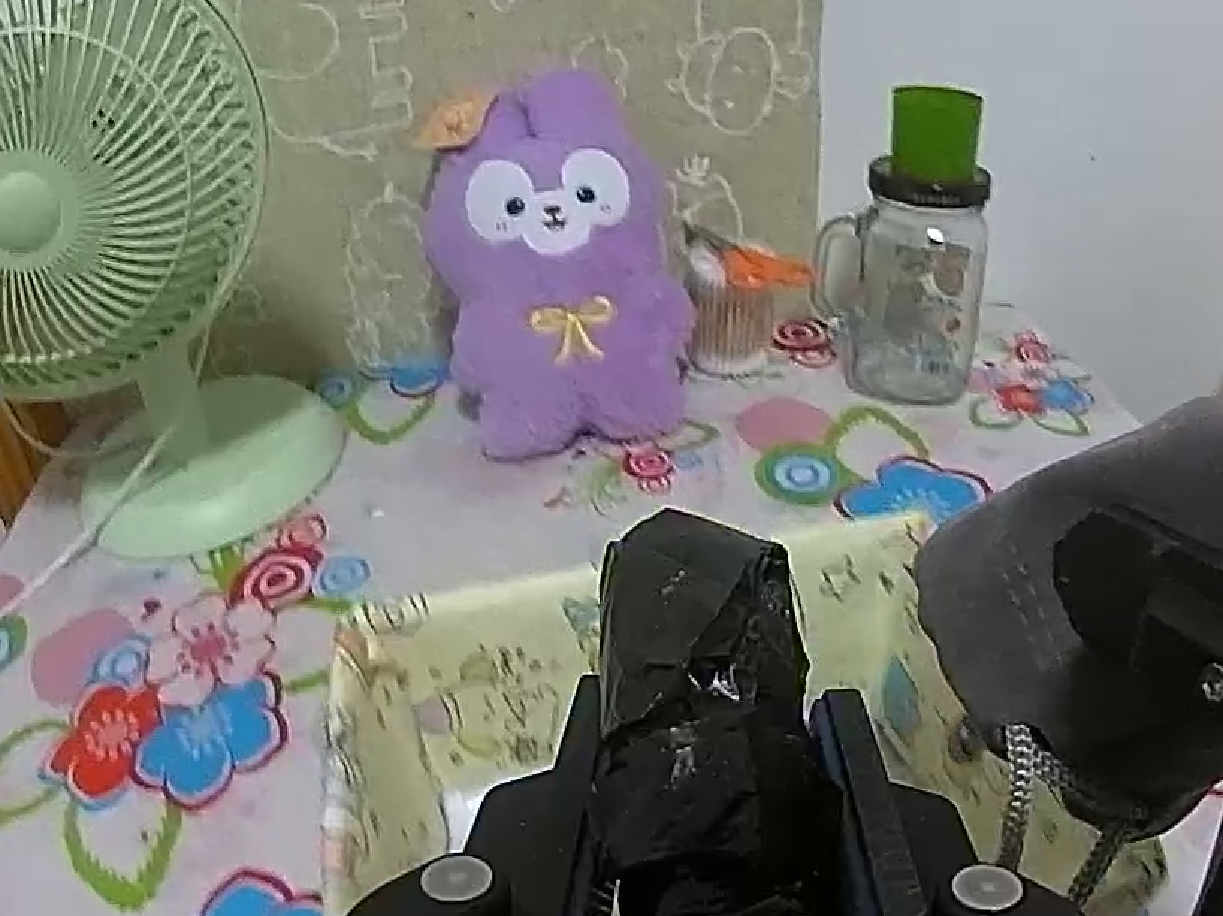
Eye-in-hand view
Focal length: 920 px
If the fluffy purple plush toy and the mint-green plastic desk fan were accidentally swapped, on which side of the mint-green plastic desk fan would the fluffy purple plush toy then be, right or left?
left

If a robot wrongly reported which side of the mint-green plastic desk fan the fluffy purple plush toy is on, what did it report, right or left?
left

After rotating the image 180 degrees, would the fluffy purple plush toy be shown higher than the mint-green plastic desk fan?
yes

